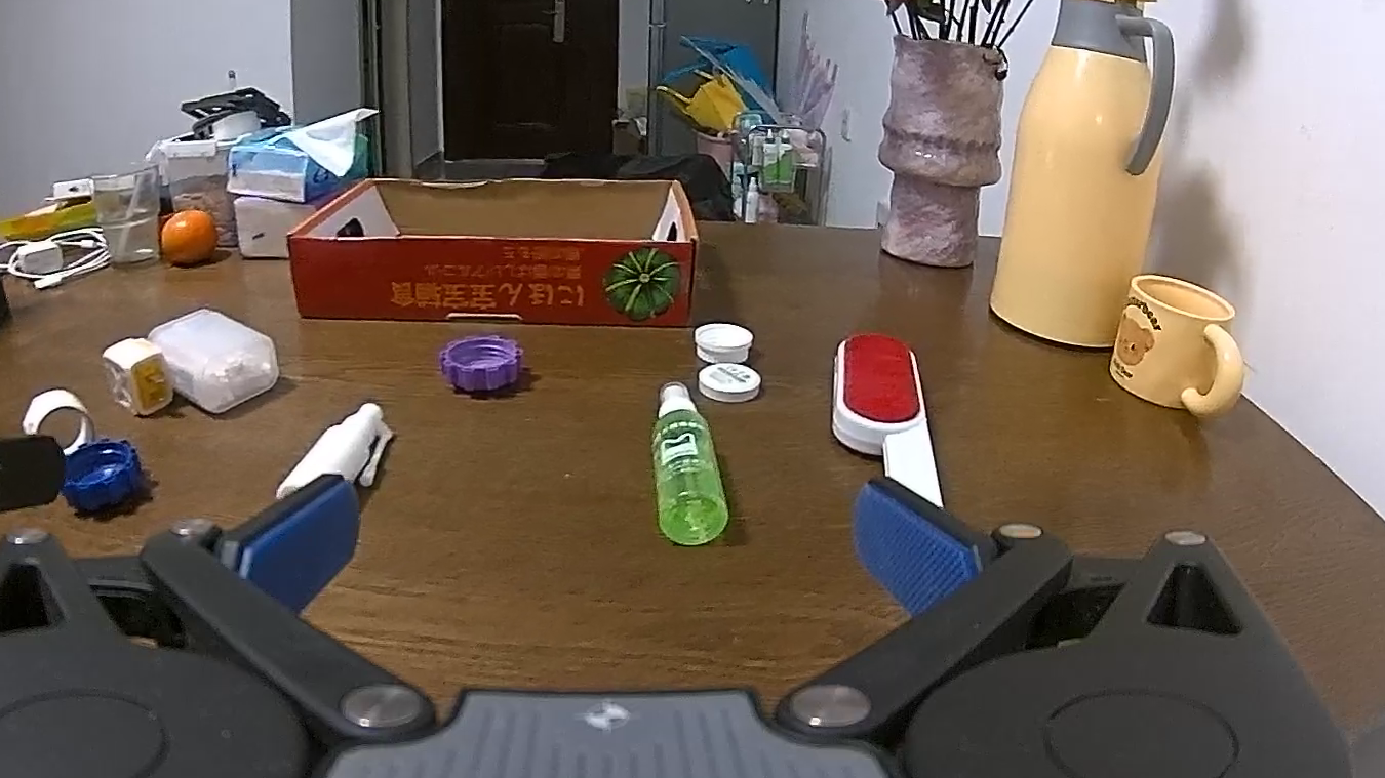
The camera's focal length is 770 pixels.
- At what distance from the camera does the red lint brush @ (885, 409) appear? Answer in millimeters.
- around 422 mm
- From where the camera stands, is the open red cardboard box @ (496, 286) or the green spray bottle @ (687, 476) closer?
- the green spray bottle
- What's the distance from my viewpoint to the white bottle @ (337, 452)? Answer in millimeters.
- around 375 mm
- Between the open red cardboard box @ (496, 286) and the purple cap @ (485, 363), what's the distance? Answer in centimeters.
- around 10.8 cm
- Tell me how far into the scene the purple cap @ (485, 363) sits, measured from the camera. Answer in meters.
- around 0.496 m
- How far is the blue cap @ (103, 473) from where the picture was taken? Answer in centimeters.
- around 34.5 cm
